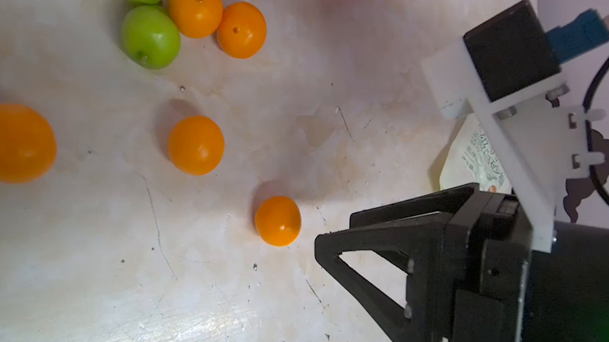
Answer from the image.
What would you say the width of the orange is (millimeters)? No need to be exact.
about 32 mm
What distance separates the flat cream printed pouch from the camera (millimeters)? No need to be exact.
about 422 mm
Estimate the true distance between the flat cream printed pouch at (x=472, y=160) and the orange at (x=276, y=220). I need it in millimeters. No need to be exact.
about 310 mm
